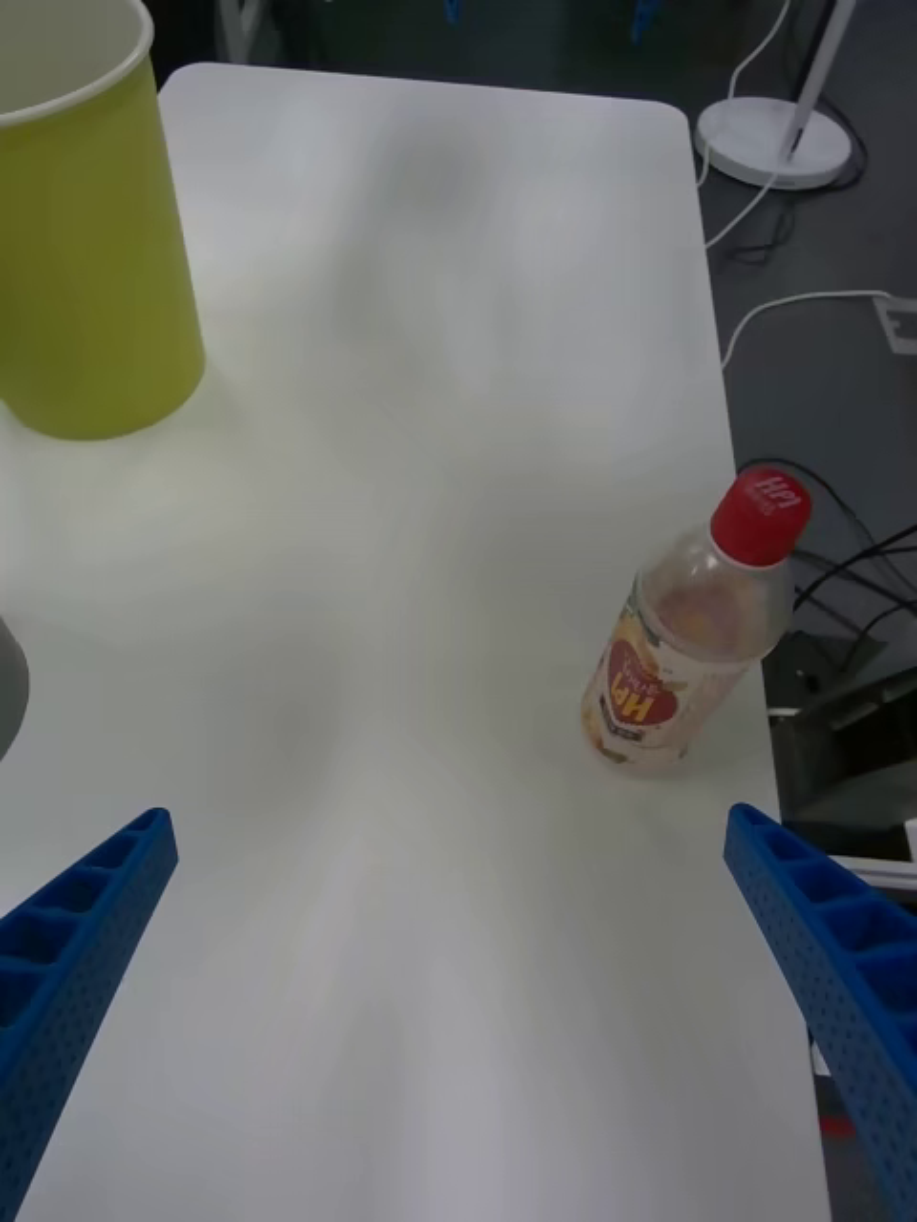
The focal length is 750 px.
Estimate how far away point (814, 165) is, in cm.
212.7
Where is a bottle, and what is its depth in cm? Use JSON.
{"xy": [682, 634], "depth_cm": 31.4}
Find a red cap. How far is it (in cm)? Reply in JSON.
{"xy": [763, 516], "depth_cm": 27.0}
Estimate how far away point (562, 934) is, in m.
0.389
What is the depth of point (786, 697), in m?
1.050
